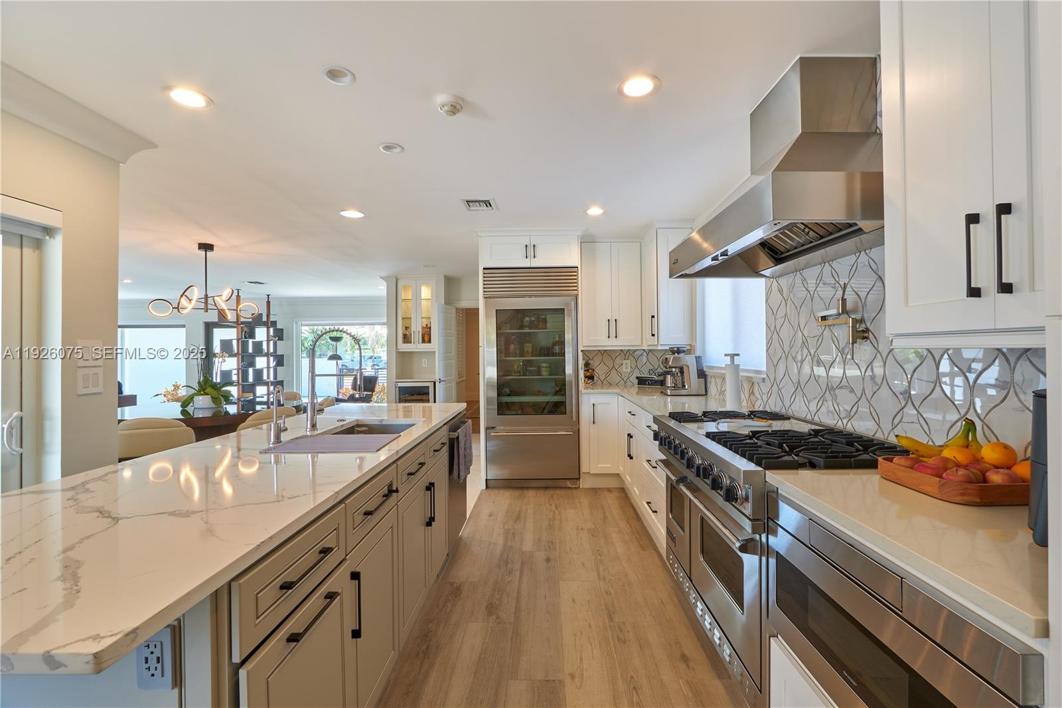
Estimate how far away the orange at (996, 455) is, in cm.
127.0
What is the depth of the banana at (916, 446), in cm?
139.0
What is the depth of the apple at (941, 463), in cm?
125.1
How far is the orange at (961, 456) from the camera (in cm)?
129.8
